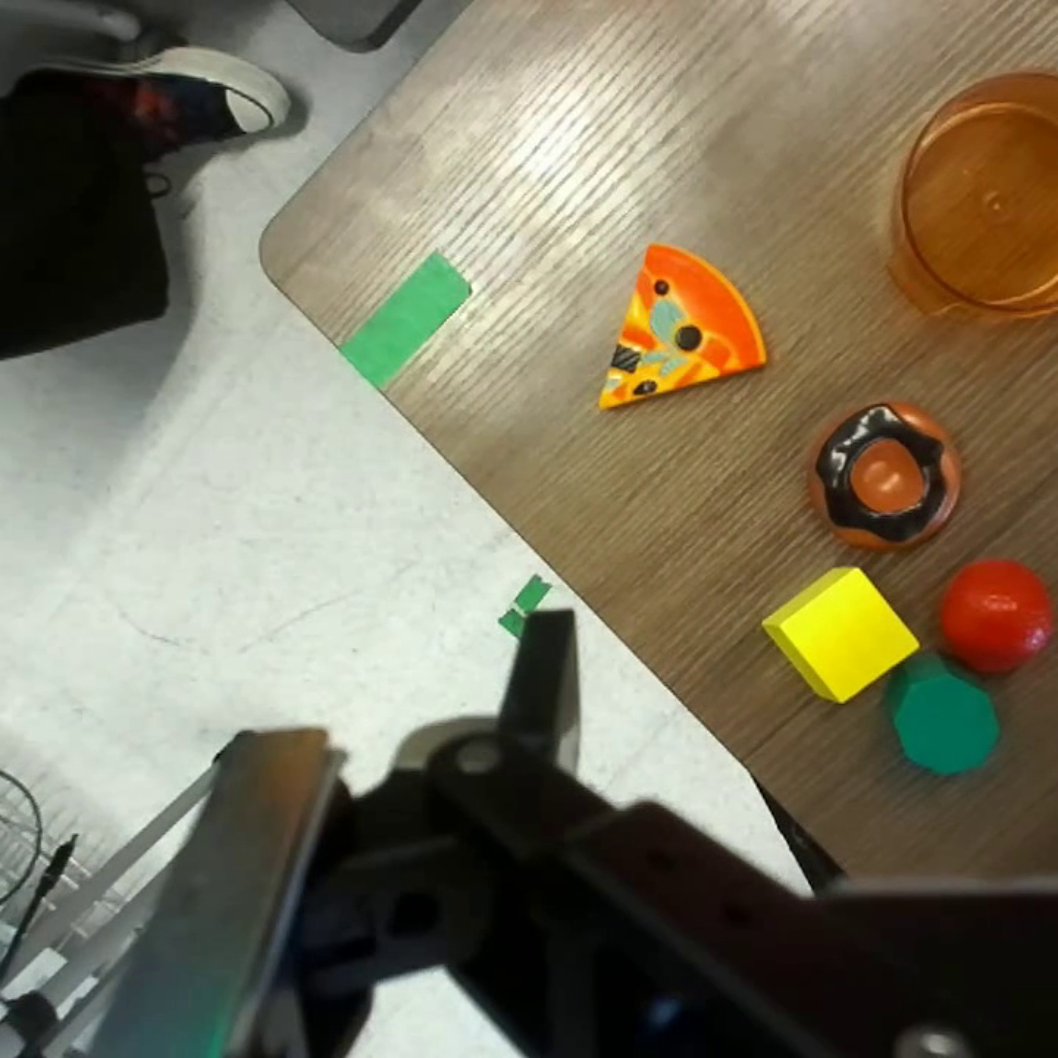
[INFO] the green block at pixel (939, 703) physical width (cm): 4
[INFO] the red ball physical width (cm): 4
